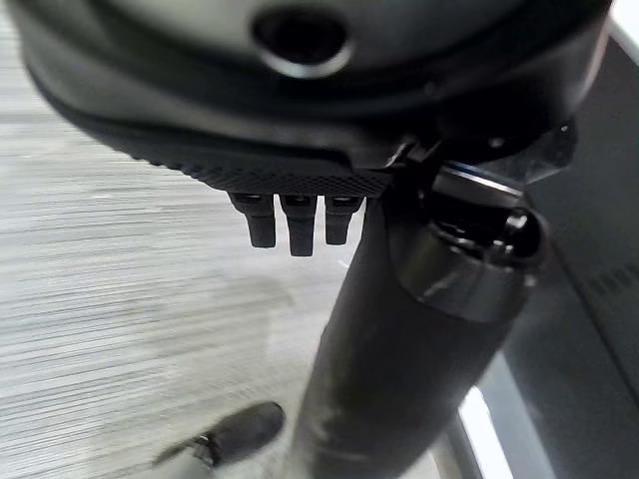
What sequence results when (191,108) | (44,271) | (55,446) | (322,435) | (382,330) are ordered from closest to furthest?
(191,108), (382,330), (322,435), (55,446), (44,271)

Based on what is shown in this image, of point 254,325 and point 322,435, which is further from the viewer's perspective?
point 254,325

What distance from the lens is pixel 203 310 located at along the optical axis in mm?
552

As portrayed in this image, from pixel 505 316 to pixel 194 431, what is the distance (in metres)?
0.56

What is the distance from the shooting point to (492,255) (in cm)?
6.2

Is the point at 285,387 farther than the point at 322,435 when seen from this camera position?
Yes

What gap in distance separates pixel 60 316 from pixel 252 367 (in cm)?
32.6

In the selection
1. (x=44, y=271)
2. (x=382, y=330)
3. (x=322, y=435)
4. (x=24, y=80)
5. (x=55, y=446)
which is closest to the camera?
(x=382, y=330)

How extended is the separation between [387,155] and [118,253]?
643mm

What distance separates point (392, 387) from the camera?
0.08m

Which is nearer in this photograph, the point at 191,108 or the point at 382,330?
the point at 191,108

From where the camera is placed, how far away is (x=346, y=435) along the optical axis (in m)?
0.10

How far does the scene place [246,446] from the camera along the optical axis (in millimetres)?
474

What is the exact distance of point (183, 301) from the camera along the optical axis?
550mm

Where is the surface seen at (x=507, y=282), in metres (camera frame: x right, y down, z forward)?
(0.036, 0.006, 0.062)

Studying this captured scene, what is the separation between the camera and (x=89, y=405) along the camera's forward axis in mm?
463

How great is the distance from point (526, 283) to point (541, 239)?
11mm

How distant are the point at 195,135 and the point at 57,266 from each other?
2.157 ft

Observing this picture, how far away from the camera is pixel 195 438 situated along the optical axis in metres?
0.47

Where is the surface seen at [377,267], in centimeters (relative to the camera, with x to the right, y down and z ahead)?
(1.1, 0.4, 7.6)

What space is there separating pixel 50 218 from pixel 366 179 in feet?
2.36

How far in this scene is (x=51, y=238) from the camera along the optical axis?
1.783 ft

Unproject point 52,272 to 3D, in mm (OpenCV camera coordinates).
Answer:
(-488, 37, 522)
